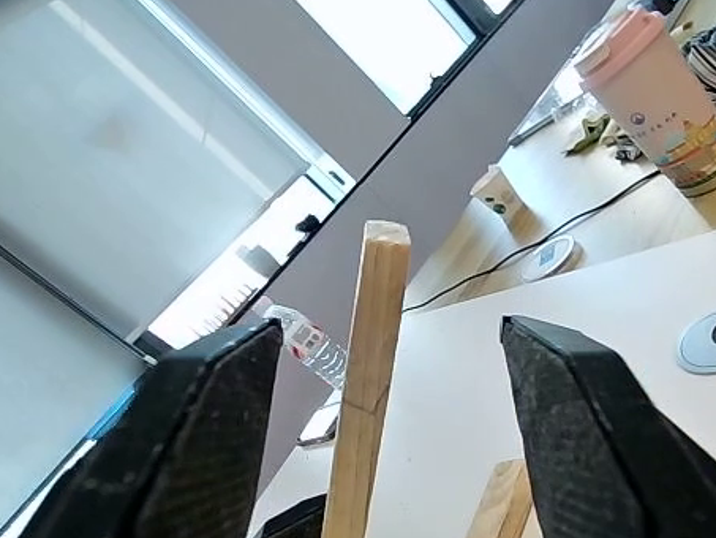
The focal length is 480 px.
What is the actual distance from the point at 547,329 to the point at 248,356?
53 mm

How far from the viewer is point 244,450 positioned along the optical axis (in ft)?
0.251

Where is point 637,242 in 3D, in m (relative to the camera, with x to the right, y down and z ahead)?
(0.300, -0.028, 0.508)

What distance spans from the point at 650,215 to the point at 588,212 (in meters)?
0.128

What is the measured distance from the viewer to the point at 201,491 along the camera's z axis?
0.064 metres

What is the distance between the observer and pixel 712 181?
1.539 ft

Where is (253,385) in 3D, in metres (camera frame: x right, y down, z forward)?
(-0.018, 0.020, 0.083)

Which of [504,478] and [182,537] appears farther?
[504,478]

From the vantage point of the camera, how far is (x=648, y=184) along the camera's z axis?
580 mm

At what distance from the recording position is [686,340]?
0.340m

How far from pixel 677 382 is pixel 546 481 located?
0.314 metres

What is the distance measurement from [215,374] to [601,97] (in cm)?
49.3

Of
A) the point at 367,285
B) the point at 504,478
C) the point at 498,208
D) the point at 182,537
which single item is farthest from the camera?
the point at 498,208

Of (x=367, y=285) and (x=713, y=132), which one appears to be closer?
(x=367, y=285)

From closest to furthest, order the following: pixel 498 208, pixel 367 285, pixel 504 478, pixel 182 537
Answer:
pixel 182 537 < pixel 367 285 < pixel 504 478 < pixel 498 208

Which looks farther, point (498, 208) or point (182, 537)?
point (498, 208)

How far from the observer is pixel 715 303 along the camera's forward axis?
347 millimetres

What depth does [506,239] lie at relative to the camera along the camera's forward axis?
81.0cm

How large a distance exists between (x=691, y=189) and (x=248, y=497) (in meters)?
0.553

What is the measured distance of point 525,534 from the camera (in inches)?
12.43

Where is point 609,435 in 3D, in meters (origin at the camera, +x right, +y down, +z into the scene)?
(0.031, 0.021, 0.057)

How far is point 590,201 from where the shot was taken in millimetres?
675

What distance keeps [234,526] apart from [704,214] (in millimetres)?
534
